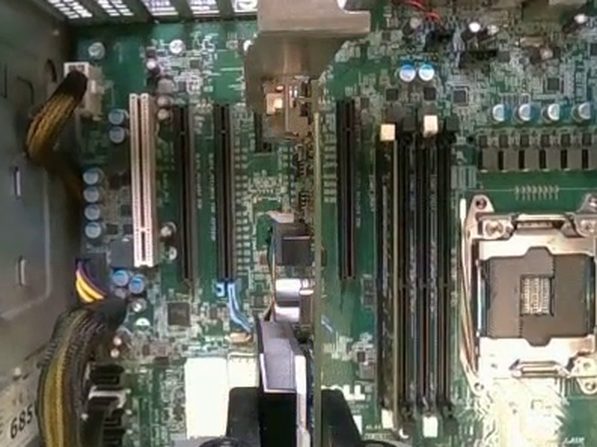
**Tell me the distance between the camera and the motherboard at (544,98).
[A] 305 millimetres
[B] 203 millimetres
[C] 135 millimetres
[D] 460 millimetres**
A

**Estimate the camera's range to pixel (125,77).
[A] 296 millimetres
[B] 66 millimetres
[C] 139 millimetres
[D] 31 millimetres**
A

**What's the camera's distance to pixel (492,80)?
[A] 304 millimetres
[B] 928 millimetres
[C] 531 millimetres**
A

**If I'm looking through this camera, how far away is pixel (327,143)?
[A] 301 millimetres
[B] 2837 millimetres
[C] 1343 millimetres
[D] 636 millimetres**
A

**Distance of pixel (486,355) from camera < 100 millimetres?
[A] No
[B] Yes**
A

**From where this photo was taken, how far away is pixel (260,209)?
[A] 188 millimetres
[B] 304 millimetres**
B

